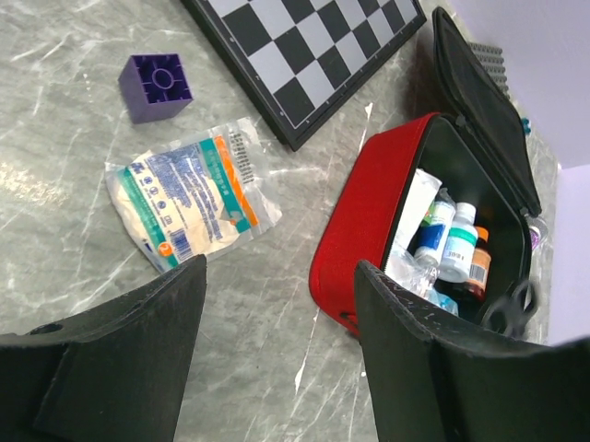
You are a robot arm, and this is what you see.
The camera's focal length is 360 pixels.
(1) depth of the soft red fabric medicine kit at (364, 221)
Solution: 32.1cm
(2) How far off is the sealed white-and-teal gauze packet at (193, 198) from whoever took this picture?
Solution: 27.2cm
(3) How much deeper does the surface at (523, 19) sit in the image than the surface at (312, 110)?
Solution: 22.4cm
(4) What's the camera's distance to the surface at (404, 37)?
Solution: 44.4cm
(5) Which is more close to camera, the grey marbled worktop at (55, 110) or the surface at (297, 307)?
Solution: The grey marbled worktop at (55, 110)
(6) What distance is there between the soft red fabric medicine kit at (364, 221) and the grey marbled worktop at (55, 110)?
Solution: 24.5cm
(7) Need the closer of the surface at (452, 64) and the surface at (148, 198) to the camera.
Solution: The surface at (148, 198)
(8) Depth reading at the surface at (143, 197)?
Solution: 24.9cm
